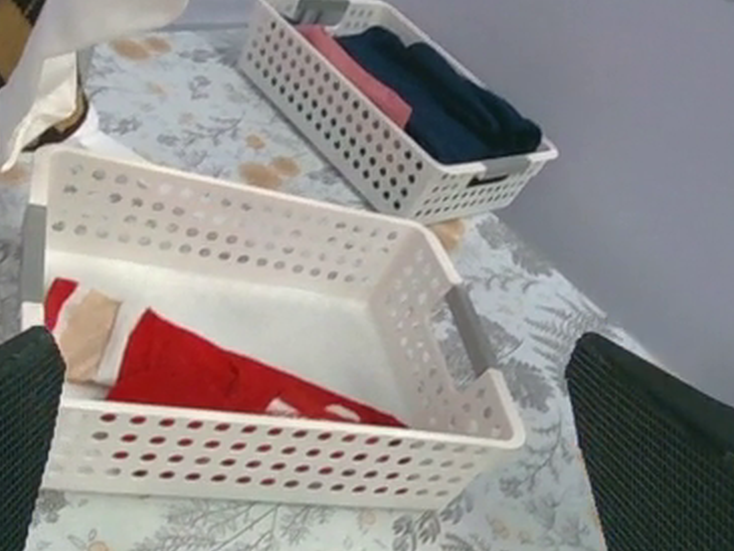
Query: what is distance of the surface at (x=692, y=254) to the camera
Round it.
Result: 89 cm
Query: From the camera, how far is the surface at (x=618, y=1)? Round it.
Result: 87 cm
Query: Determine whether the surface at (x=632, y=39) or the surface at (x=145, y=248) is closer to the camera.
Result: the surface at (x=145, y=248)
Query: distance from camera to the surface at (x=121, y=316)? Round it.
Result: 55 cm
